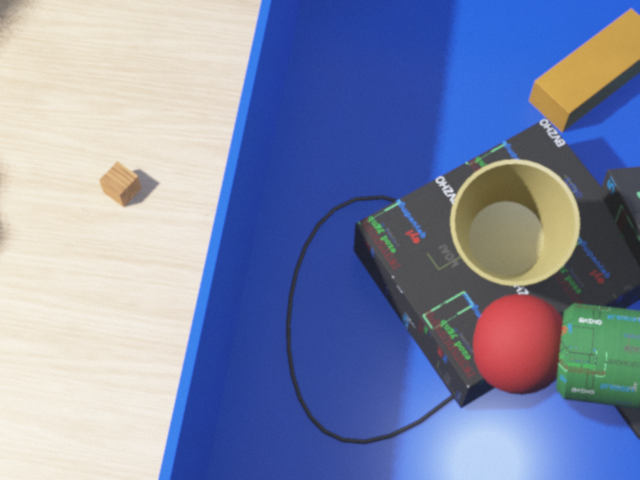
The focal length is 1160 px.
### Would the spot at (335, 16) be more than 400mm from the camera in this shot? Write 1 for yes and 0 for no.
1

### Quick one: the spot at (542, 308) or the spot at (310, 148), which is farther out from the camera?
The spot at (310, 148).

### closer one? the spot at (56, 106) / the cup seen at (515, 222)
The cup seen at (515, 222).

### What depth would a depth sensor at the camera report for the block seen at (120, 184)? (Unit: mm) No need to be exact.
980mm.

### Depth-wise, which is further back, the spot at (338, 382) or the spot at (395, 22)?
The spot at (395, 22).

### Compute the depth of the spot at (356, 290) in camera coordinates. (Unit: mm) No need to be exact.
961mm.

